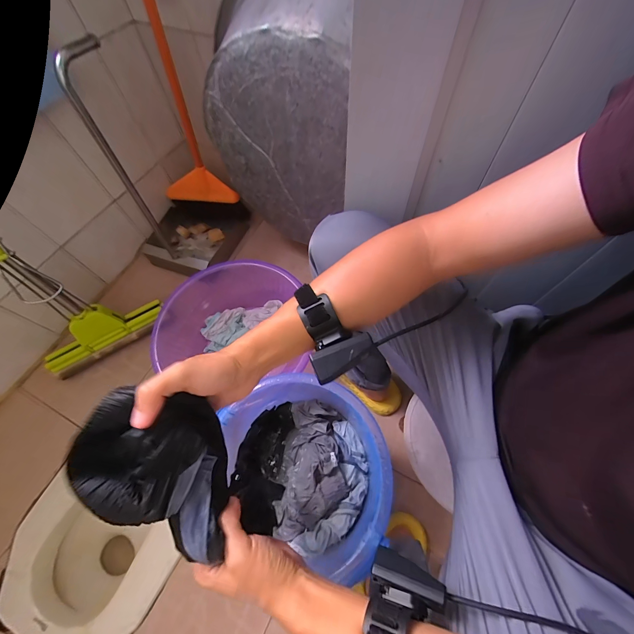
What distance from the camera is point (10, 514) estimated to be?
0.703 metres

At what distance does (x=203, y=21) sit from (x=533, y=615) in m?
1.118

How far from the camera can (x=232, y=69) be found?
0.524 meters

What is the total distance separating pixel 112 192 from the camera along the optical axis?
841mm

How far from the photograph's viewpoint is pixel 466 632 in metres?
0.274

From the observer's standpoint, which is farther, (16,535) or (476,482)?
(16,535)

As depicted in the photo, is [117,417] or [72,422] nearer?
[117,417]

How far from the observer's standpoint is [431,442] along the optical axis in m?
0.550

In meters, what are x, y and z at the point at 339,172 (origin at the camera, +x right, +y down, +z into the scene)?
(0.047, -0.302, 0.602)

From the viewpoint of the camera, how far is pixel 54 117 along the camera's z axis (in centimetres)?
66.7

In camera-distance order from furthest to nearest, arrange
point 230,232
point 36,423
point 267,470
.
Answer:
point 230,232, point 36,423, point 267,470

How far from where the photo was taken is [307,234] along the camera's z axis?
818 mm

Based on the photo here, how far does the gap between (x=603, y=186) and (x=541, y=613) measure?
36.5cm

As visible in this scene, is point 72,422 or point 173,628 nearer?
point 173,628

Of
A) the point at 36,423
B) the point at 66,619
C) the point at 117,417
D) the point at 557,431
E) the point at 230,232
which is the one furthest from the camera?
the point at 230,232

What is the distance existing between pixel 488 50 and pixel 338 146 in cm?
31.9

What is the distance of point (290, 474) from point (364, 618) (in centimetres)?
33.2

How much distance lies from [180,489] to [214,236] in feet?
2.980

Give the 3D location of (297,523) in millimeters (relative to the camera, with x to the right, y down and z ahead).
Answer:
(-35, 368, 513)

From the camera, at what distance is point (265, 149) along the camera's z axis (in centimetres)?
63.4

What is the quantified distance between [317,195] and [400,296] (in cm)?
46.0

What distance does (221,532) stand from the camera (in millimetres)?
270

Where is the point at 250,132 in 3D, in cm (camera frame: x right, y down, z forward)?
(-14.2, -39.3, 61.3)
